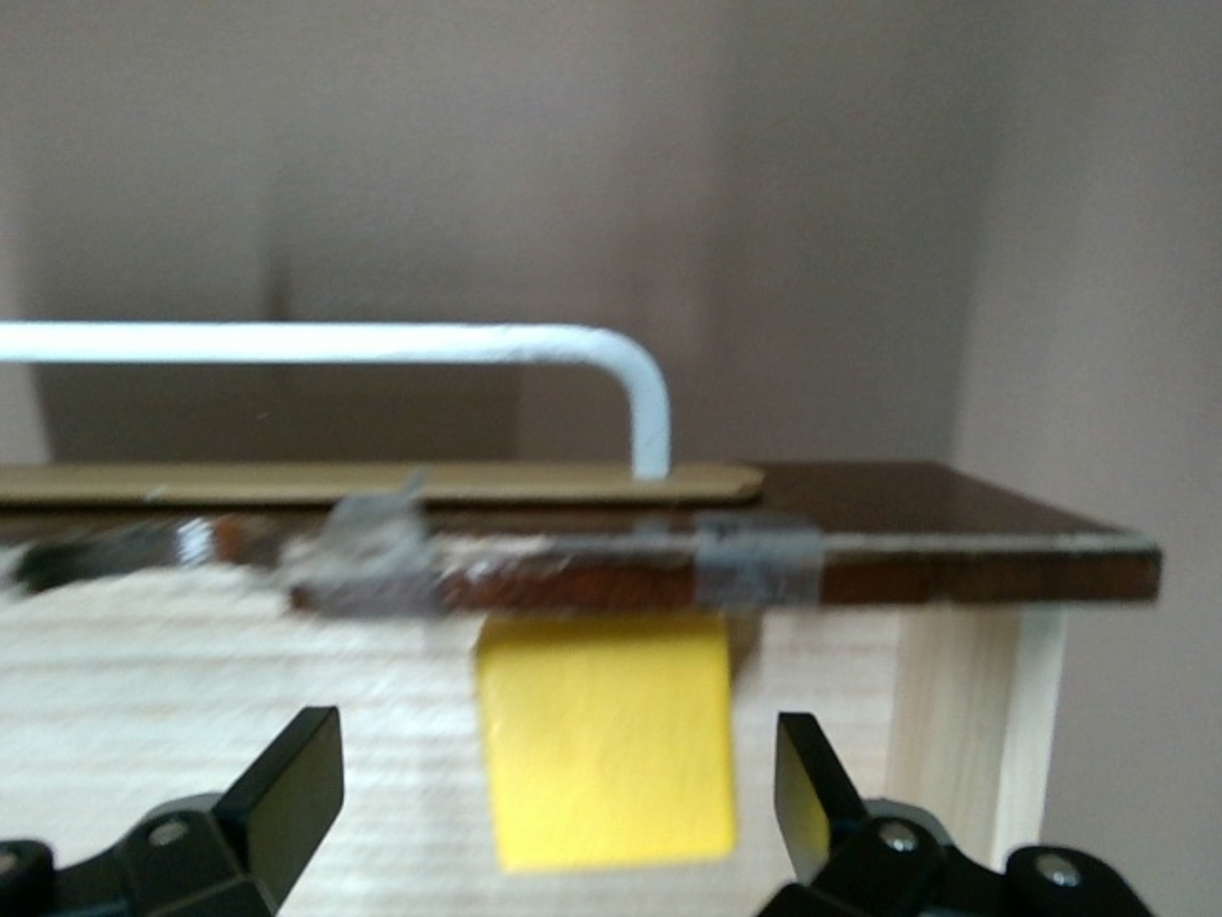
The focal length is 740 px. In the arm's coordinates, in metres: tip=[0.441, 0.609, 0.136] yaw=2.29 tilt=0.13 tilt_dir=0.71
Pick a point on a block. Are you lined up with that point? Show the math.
Block: pixel (606, 744)
Where the gripper would land: (567, 730)
Gap right in the picture ≈ 0.009 m
Gap up in the picture ≈ 0.010 m
Picture right, in the arm's axes = (cos(yaw), sin(yaw)) = (cos(2.29), sin(2.29)) = (-0.659, 0.752)
Picture up, in the arm's axes = (-sin(yaw), cos(yaw)) = (-0.752, -0.659)
Move = gap right × picture right + gap up × picture up = 0.009 × (-0.659, 0.752) + 0.010 × (-0.752, -0.659) = (-0.013, 0.000) m
Target = tip + move = (0.441, 0.609) + (-0.013, 0.000) = (0.428, 0.609) m
Length of the move = √((-0.013)² + 0.000²) = 0.013 m
Lined up (within 0.02 m)? 0.013 < 0.02, so yes
